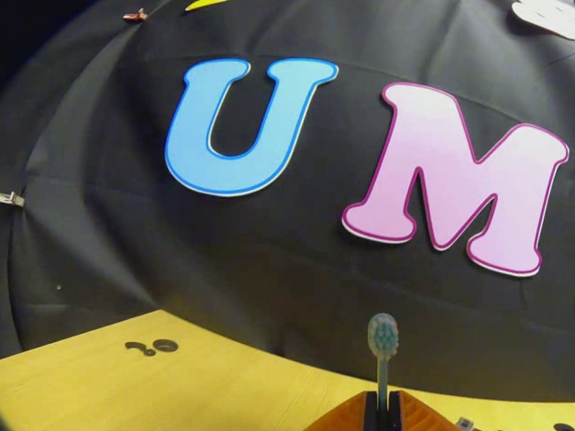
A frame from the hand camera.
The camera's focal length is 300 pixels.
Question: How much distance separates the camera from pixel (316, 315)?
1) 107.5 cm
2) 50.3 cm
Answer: 2

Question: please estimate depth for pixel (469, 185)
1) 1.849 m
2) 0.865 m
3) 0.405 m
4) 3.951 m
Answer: 3

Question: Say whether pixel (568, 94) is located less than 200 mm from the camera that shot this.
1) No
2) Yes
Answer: 1

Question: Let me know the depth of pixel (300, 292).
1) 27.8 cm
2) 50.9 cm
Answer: 2

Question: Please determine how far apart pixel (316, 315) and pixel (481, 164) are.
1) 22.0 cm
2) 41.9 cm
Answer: 2

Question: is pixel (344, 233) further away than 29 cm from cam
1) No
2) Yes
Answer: 2

